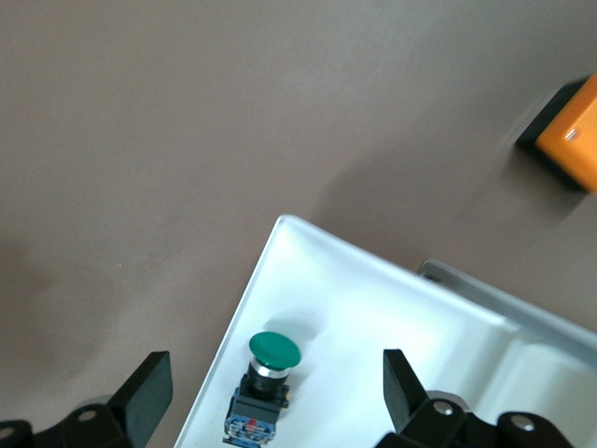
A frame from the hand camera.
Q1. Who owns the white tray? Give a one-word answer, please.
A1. Unknown

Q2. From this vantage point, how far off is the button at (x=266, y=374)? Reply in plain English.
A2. The camera is separated from the button at (x=266, y=374) by 0.246 m.

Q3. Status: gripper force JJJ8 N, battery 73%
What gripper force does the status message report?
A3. JJJ8 N

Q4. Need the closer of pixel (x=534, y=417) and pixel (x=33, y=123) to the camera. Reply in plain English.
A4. Of the two, pixel (x=534, y=417) and pixel (x=33, y=123), the one nearest the camera is pixel (x=534, y=417).

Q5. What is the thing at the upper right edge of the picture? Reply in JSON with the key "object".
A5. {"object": "orange and black box-like item, partly out of view"}

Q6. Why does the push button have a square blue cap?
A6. Its cap is round and green.

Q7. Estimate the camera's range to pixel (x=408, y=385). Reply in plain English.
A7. The camera sees pixel (x=408, y=385) at a depth of 0.119 m.

